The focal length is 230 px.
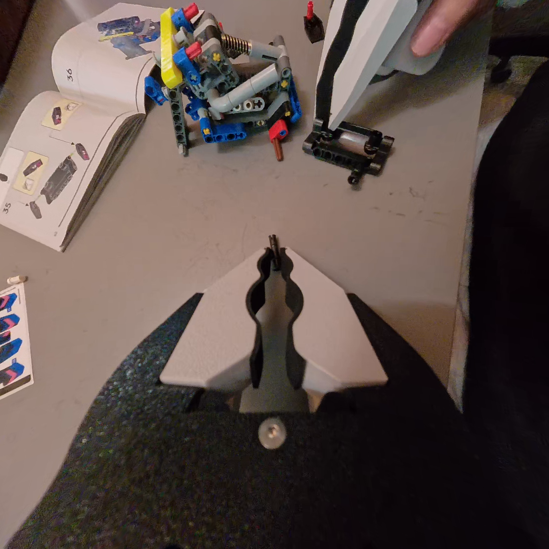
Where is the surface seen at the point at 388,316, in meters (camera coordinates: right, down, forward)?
(0.067, 0.024, 0.135)

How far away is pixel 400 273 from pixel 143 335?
170mm

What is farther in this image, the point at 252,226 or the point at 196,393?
the point at 252,226

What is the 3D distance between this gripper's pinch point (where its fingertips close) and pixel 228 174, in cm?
7.5

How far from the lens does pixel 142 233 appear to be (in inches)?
6.85

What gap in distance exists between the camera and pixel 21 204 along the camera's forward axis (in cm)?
19.2

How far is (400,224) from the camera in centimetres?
14.7

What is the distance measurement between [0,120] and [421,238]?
39.8 centimetres

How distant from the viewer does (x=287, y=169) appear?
170mm

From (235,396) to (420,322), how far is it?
112 mm

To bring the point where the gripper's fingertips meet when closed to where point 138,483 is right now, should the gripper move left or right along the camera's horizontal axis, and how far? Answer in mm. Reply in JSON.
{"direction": "left", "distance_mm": 25}

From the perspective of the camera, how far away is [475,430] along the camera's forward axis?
0.414 feet

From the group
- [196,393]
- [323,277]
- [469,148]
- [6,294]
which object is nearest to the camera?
[196,393]

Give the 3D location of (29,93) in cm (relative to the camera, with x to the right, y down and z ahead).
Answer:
(-24.9, -18.4, 23.4)

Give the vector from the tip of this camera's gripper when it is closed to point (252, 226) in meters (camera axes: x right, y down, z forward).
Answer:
(-0.016, -0.019, 0.010)

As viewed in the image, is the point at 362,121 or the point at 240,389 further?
the point at 362,121

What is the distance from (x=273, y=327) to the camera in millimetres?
143

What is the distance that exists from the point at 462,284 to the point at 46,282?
0.961 ft

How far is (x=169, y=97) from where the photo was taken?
0.15 metres

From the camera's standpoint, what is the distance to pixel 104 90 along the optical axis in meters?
0.21

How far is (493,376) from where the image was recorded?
128mm

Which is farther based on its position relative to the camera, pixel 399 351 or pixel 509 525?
pixel 399 351

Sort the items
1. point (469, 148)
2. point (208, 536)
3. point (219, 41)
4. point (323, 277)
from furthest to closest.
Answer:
point (469, 148), point (219, 41), point (323, 277), point (208, 536)

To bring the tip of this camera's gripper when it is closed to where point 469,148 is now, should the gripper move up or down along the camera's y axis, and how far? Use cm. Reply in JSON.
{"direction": "up", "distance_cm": 6.9}

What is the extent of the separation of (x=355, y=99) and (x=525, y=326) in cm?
16.2

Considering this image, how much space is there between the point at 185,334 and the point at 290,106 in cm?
16.5

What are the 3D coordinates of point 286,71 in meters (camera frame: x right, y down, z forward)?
(0.008, -0.132, 0.149)
